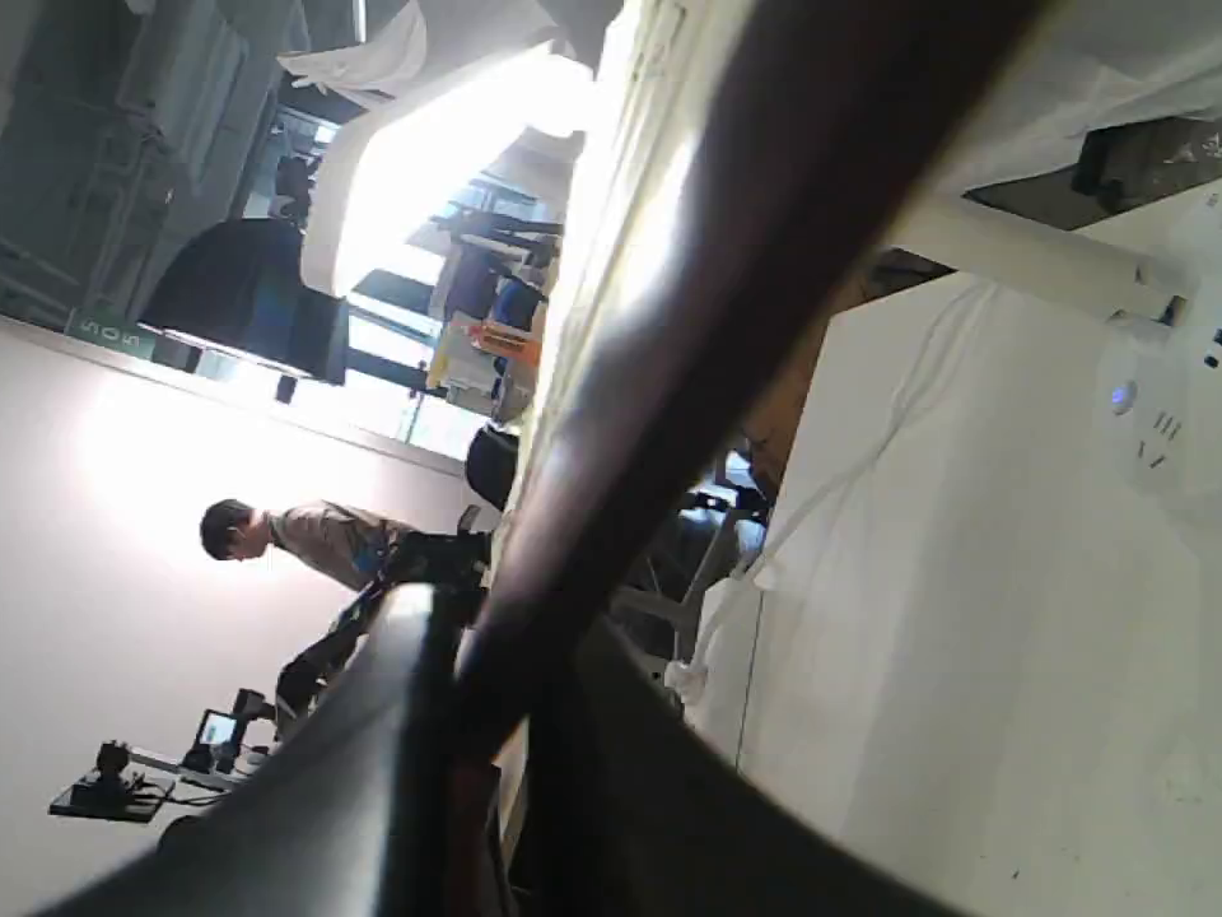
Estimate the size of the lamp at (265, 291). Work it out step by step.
True size ≈ 62.9 cm
Edges: (170, 264), (345, 314)
Size in pixels = √((345 - 170)² + (314 - 264)²) = 182 px
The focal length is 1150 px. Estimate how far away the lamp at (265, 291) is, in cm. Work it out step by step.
Depth = focal length × true size / size in pixels = 1150 × 62.9 / 182 = 397.4 cm
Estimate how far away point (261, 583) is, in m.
4.263
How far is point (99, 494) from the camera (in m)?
4.270
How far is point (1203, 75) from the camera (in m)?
1.733
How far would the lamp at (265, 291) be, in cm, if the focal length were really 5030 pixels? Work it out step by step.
Depth = focal length × true size / size in pixels = 5030 × 62.9 / 182 = 1738.4 cm
